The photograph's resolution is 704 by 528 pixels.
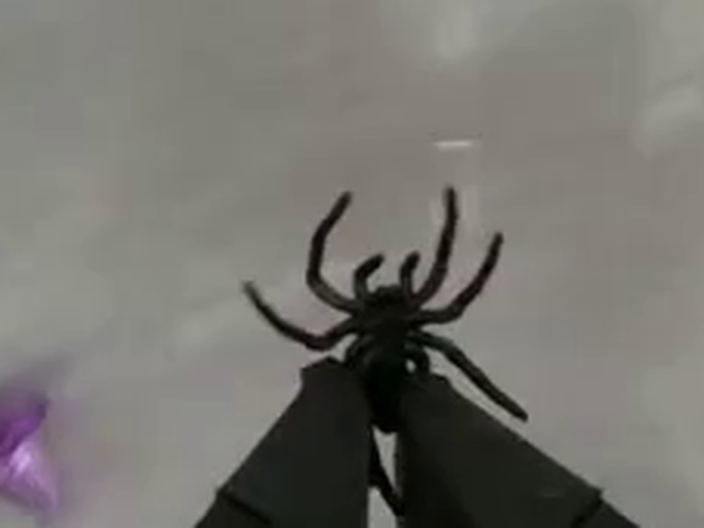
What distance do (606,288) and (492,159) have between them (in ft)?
0.087

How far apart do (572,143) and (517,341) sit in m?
0.030

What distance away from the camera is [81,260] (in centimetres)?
13.6

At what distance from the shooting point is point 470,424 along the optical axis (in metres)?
0.092

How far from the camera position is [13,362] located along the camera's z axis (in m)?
0.140

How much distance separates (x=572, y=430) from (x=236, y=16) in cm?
7.9

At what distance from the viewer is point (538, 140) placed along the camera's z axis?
0.138 m

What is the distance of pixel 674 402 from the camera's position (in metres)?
0.154

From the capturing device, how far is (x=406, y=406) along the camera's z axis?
0.096m

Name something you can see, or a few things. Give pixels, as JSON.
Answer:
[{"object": "black spider", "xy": [381, 310]}]

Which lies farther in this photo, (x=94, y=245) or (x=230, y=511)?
(x=94, y=245)

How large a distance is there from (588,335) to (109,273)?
0.070 metres

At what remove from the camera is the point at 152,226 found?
136 mm

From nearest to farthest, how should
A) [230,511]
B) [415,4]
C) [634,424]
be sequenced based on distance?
[230,511] < [415,4] < [634,424]

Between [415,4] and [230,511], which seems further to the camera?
[415,4]

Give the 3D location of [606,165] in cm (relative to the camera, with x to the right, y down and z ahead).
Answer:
(3.5, -1.4, 14.0)

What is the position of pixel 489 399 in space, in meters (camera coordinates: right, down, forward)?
(0.020, 0.020, 0.151)

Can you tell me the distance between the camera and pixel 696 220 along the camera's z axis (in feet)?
0.475
